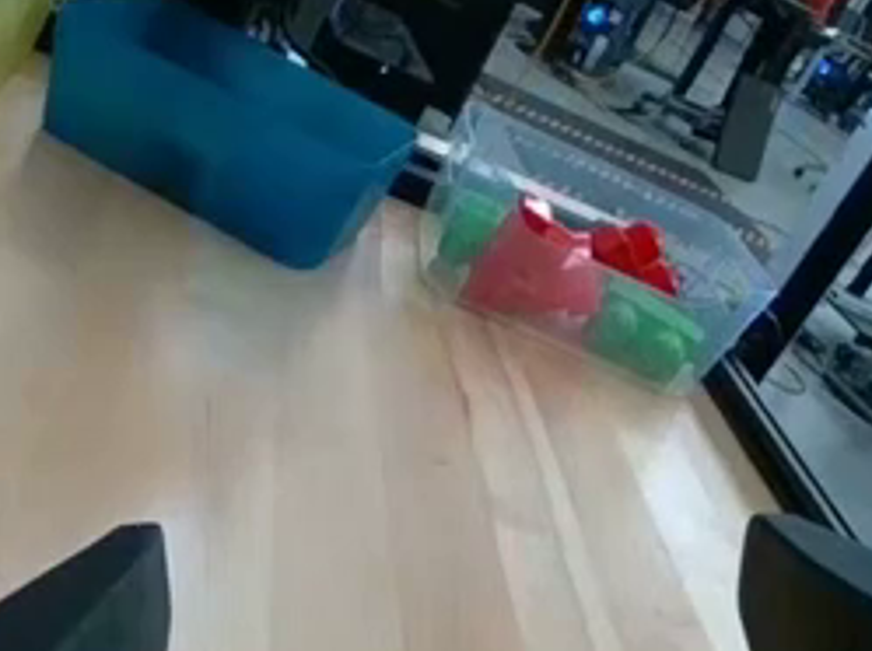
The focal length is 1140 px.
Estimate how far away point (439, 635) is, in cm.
38.3
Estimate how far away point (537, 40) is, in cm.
546.9
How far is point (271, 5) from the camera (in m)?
0.712
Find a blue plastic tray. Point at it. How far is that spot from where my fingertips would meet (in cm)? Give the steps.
Where the fingertips would meet: pixel (451, 573), depth ~ 10.9 cm
Blue plastic tray: pixel (229, 131), depth ~ 56.8 cm
Ahead = object depth - fingertip depth = 56.8 - 10.9 = 45.9 cm
Right of the fingertips ~ -6.6 cm
Down from the fingertips ~ -14.2 cm
Total distance = sqrt(ahead**2 + right**2 + down**2) = sqrt(45.9**2 + (-6.6)**2 + (-14.2)**2) = 48.5 cm
